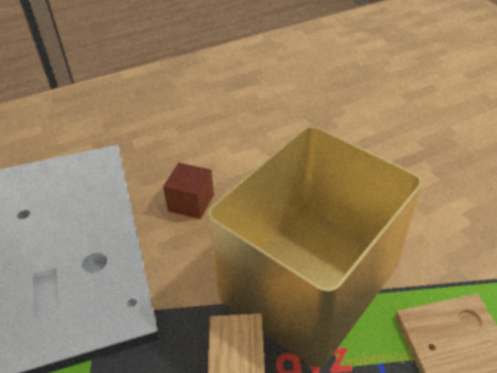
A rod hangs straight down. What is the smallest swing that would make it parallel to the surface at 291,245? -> Approx. 90°
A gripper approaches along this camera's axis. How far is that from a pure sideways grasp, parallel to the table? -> Approx. 45°
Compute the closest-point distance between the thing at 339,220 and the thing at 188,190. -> Approx. 6 cm
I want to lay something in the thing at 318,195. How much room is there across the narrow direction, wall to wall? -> Approx. 10 cm
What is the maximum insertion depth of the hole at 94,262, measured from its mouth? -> Approx. 1 cm
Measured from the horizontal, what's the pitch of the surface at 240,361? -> Approx. 0°
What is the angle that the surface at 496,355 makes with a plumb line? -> Approx. 90°
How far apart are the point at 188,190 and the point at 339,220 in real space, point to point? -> Approx. 13 cm
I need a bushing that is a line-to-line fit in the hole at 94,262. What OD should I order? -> Approx. 2 cm
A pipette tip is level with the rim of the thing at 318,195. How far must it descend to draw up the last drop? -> Approx. 9 cm
